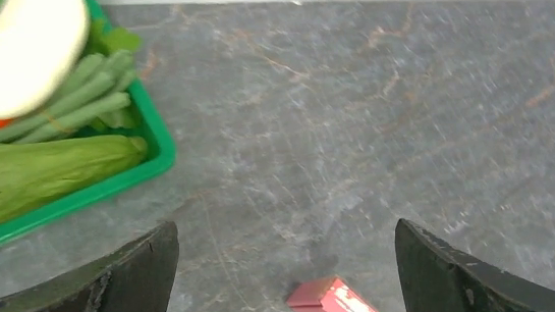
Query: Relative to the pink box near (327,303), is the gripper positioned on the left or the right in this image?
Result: left
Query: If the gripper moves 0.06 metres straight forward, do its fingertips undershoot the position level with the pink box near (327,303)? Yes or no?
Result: no
